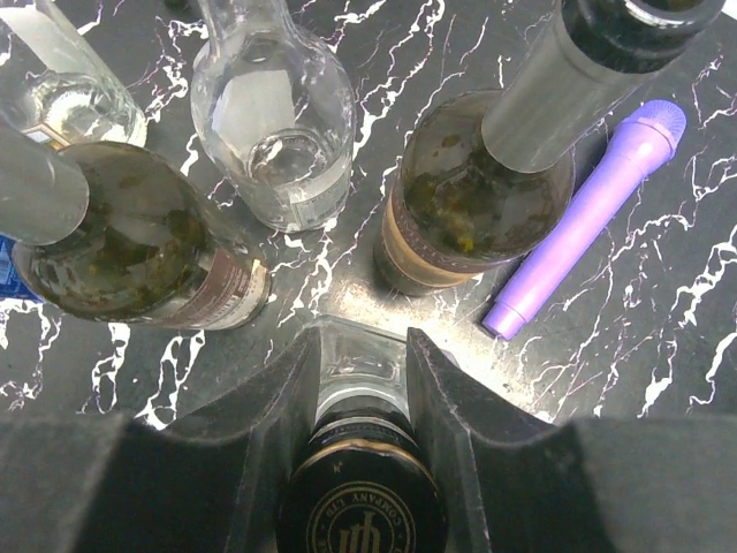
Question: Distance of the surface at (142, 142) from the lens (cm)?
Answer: Roughly 36.5 cm.

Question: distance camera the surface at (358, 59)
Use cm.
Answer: 39.2 cm.

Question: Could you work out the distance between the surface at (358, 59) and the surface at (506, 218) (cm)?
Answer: The distance is about 28.3 cm.

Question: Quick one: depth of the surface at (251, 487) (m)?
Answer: Looks like 0.065 m.

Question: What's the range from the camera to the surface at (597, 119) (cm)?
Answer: Estimated at 11.9 cm.

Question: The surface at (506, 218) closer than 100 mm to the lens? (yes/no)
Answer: No.

